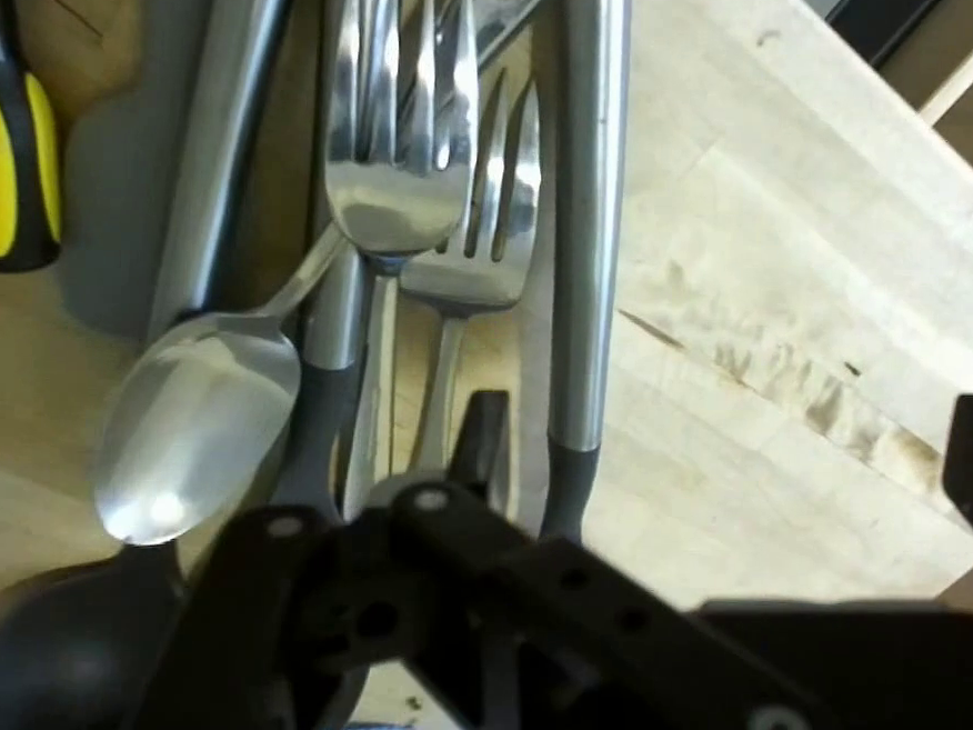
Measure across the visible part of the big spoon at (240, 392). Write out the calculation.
Real size ≈ 4.6 cm
Opposite edges: (157, 340), (286, 421)
Size in the image = √((286 − 157)² + (421 − 340)²) = 152 px
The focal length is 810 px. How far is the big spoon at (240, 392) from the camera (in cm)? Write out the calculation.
Depth = focal length × real size / size in the image = 810 × 4.6 / 152 = 24.5 cm
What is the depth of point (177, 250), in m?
0.24
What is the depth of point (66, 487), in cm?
30.7
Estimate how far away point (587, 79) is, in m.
0.24
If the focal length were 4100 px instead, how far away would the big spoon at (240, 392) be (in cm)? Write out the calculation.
Depth = focal length × real size / size in the image = 4100 × 4.6 / 152 = 124.1 cm
